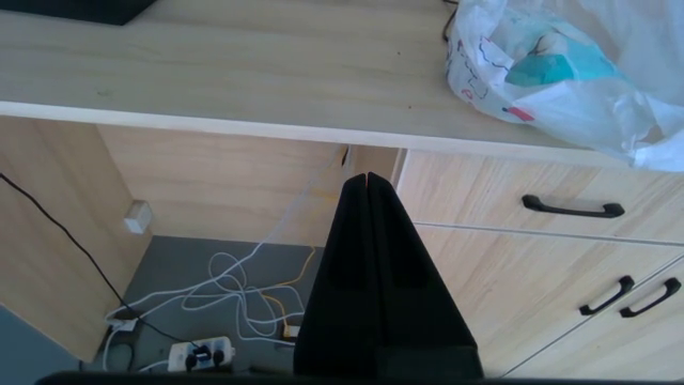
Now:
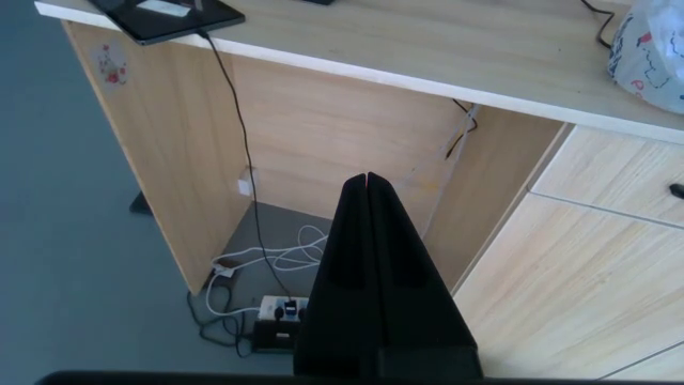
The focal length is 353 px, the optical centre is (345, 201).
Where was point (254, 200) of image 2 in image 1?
[153, 235]
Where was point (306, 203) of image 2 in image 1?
[212, 229]
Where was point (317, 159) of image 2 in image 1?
[210, 184]
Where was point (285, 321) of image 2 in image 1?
[198, 369]
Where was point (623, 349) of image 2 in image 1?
[530, 341]
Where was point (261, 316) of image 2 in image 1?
[170, 368]
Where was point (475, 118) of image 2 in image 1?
hidden
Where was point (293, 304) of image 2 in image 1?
[203, 350]
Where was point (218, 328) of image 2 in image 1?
out of view
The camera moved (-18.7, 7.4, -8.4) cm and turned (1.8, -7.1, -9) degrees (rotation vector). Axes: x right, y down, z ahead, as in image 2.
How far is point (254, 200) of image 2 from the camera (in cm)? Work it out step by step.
Same point in image 1: (153, 235)
Lens distortion: small
With the camera's turn undone = (153, 235) rotated by (-1.8, 7.1, 9) degrees = (202, 218)
Disparity in x = 202 − 254 = -52 px
Pixels from centre = 202 − 345 = -143 px
Depth = (focal length × move right − pixels from centre × move ahead) ÷ disparity = (353 × (-18.7) − (-143) × (-8.4)) ÷ (-52) = (-6601.1 − 1201.2) ÷ (-52) = -7802.3 ÷ (-52) = 150.0 cm
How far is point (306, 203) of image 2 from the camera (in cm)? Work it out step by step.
Same point in image 1: (212, 229)
Lens distortion: small
With the camera's turn undone = (212, 229) rotated by (-1.8, 7.1, 9) degrees = (256, 222)
Disparity in x = 256 − 306 = -50 px
Pixels from centre = 256 − 345 = -89 px
Depth = (focal length × move right − pixels from centre × move ahead) ÷ disparity = (353 × (-18.7) − (-89) × (-8.4)) ÷ (-50) = (-6601.1 − 747.6) ÷ (-50) = -7348.7 ÷ (-50) = 147.0 cm
